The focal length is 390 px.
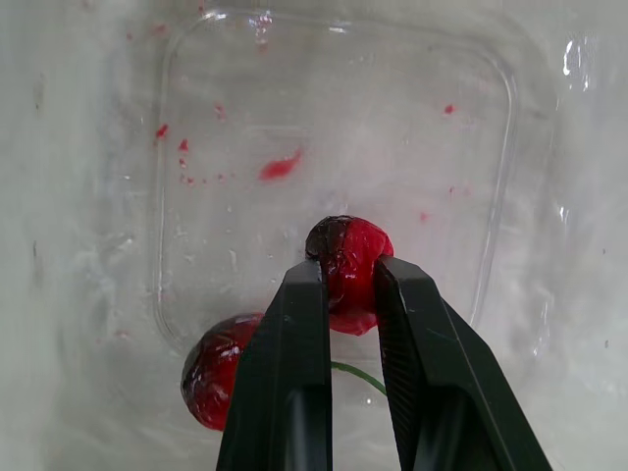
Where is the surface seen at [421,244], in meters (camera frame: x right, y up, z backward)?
(0.032, -0.002, -0.117)

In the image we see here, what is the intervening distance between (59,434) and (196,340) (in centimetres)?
5.2

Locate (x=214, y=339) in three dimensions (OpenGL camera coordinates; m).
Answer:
(-0.028, -0.029, -0.107)

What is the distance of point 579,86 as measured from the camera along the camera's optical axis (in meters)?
0.112

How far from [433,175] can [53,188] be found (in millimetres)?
107

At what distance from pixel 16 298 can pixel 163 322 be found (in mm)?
41

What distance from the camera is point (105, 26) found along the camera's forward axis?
0.098 m

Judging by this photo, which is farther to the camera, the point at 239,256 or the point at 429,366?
the point at 239,256

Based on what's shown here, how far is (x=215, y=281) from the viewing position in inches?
4.45

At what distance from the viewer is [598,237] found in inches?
4.72

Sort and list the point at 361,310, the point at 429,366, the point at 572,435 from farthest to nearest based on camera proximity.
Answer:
the point at 572,435, the point at 361,310, the point at 429,366

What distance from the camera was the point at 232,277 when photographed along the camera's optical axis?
0.113m

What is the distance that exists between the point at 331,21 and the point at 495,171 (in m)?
0.065

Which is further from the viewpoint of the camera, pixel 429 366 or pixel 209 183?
pixel 209 183

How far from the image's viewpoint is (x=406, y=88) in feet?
0.359

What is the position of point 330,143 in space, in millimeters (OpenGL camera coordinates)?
(4, 27, -110)

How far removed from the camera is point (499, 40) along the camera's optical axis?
0.358ft

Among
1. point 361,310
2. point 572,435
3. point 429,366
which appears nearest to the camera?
point 429,366

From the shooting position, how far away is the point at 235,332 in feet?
0.351

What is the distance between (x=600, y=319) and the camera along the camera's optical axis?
125 mm

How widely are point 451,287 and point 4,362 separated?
136 mm

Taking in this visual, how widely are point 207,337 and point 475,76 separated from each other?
10.8 cm
